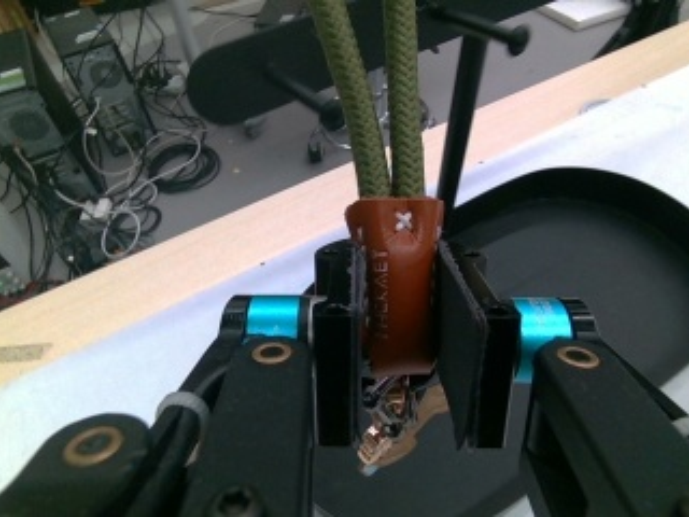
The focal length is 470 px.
Looking through the camera, the brown leather sleeve at pixel (395, 291) is about 87 mm away.
Between the spot at (95, 186) and the copper metal clasp at pixel (384, 425), the lens is nearest to the copper metal clasp at pixel (384, 425).
Comparing how far the spot at (485, 306) and the spot at (451, 431) are from the camera, the farther is the spot at (451, 431).
In this photo, of the spot at (296, 76) and the spot at (330, 210), the one closer to the camera is the spot at (296, 76).
